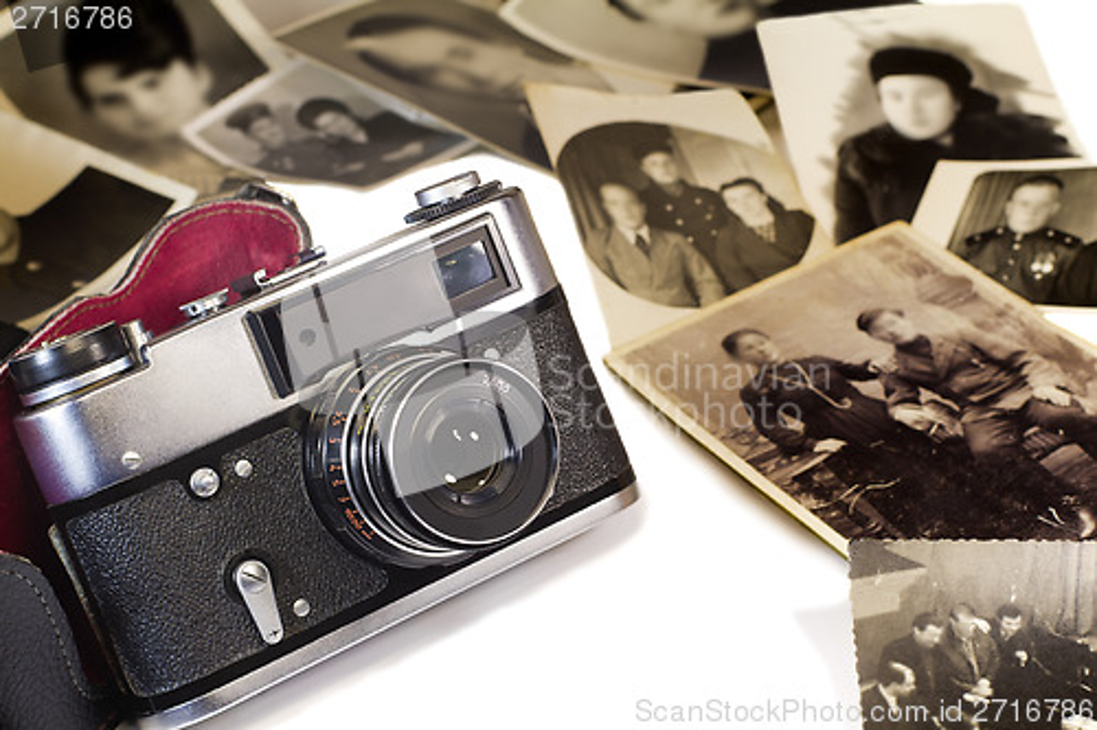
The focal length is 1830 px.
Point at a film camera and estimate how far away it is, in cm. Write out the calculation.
Location: (319, 450)
Endpoints: (69, 568), (573, 332)
Span in pixels = sqrt((573 - 69)**2 + (568 - 332)**2) = 557 px
Real span ~ 12.9 cm
Distance from the camera = focal length * real span / span in pixels = 1830 * 12.9 / 557 = 42.4 cm
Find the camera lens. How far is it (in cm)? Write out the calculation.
Location: (435, 454)
Endpoints: (310, 470), (556, 443)
Span in pixels = sqrt((556 - 310)**2 + (470 - 443)**2) = 247 px
Real span ~ 5.7 cm
Distance from the camera = focal length * real span / span in pixels = 1830 * 5.7 / 247 = 42.2 cm
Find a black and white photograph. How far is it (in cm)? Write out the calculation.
Location: (672, 198)
Endpoints: (532, 101), (782, 270)
Span in pixels = sqrt((782 - 532)**2 + (270 - 101)**2) = 302 px
Real span ~ 9.0 cm
Distance from the camera = focal length * real span / span in pixels = 1830 * 9.0 / 302 = 54.5 cm
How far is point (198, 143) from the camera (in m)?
0.56
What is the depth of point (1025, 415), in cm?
47.0
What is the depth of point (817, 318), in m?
0.51
